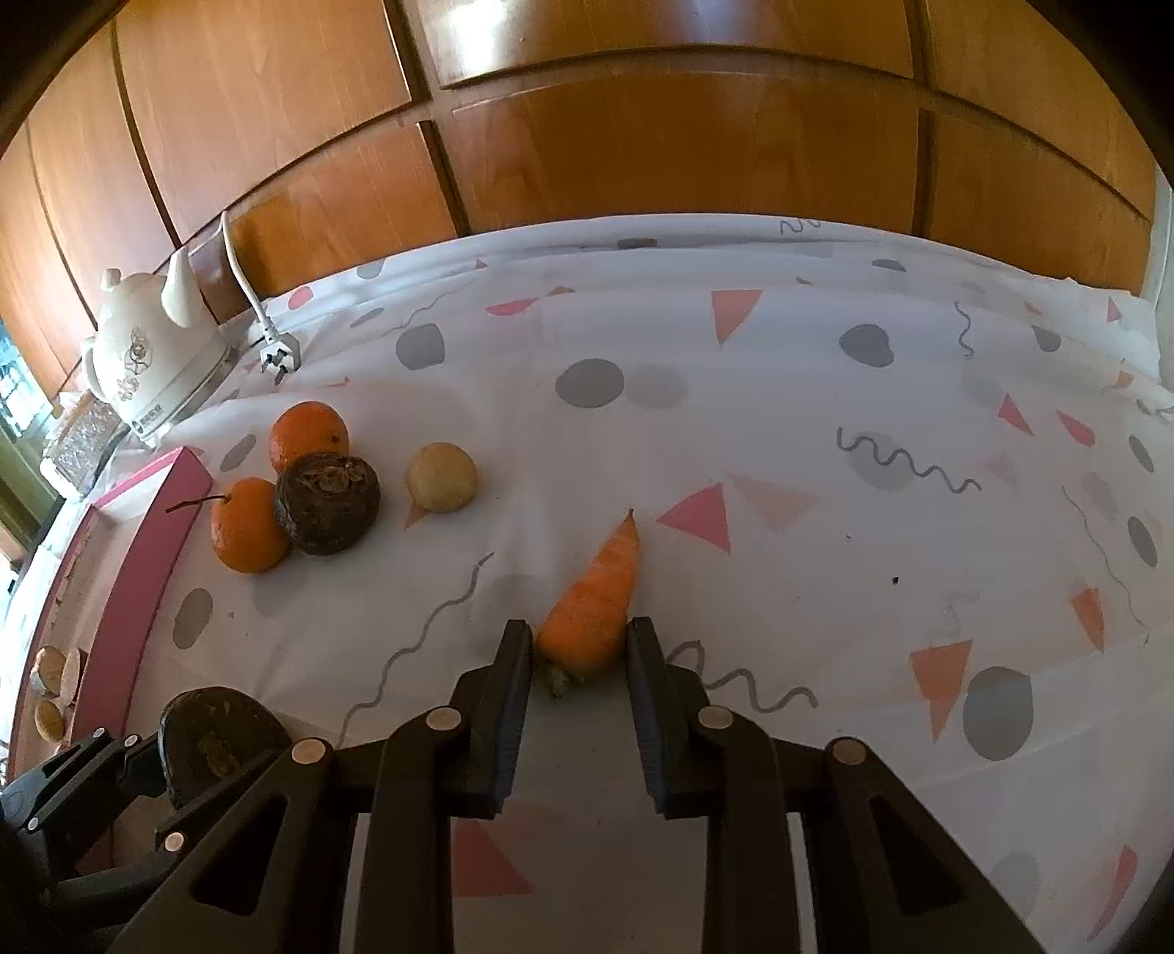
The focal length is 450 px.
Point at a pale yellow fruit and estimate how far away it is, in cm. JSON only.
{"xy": [442, 475], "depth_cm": 15.3}
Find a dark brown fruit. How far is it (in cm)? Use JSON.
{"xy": [328, 494], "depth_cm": 14.9}
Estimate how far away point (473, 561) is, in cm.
14.7
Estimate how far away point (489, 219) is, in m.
0.310
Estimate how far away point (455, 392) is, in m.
0.208
